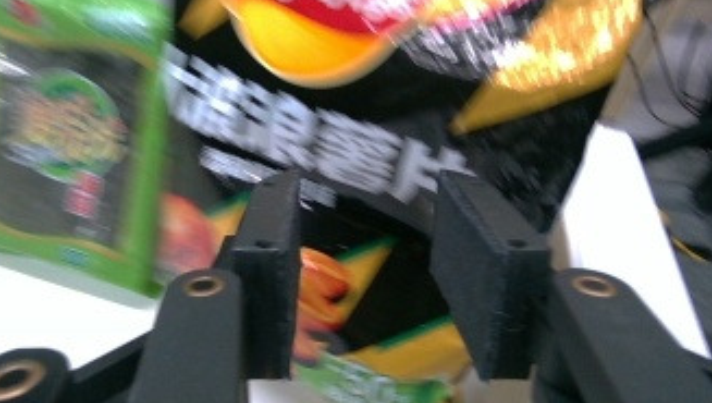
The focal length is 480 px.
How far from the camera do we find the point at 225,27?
134 mm

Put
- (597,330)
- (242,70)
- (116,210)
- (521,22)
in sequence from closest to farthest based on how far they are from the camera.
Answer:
(597,330)
(521,22)
(242,70)
(116,210)

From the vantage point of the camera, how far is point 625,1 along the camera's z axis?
3.92 inches

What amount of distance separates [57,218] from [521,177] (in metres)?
0.204

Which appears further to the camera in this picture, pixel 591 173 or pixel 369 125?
pixel 591 173

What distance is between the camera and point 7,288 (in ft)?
0.734

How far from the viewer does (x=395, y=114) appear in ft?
0.396

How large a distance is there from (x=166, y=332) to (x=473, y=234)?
51 millimetres

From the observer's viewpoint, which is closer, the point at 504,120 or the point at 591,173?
the point at 504,120

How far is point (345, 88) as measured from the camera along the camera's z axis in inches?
4.85

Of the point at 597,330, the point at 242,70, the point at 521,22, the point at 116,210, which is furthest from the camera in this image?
the point at 116,210

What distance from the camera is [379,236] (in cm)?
13.7

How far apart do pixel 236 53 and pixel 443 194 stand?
77 millimetres

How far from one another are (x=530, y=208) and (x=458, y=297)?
0.031 meters

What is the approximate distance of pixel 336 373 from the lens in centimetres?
15.3

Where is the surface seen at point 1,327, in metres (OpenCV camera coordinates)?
(-0.163, 0.058, 0.209)

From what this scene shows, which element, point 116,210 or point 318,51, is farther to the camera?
point 116,210

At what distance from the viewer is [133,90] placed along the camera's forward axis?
19.5 cm

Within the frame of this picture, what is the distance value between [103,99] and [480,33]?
6.57 inches

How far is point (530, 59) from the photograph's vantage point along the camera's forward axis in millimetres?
107

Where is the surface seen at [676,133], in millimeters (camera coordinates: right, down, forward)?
(732, -156, 1117)

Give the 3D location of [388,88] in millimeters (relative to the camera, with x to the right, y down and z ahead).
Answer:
(8, -29, 119)

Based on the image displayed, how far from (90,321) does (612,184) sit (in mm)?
313
